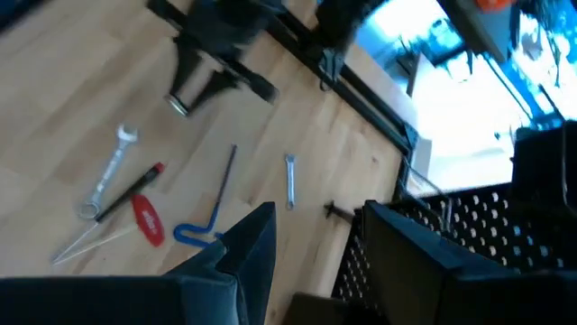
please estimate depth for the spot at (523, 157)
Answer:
26.8 cm
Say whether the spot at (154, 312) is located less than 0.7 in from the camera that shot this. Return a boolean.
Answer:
False
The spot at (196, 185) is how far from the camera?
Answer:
45.8 cm
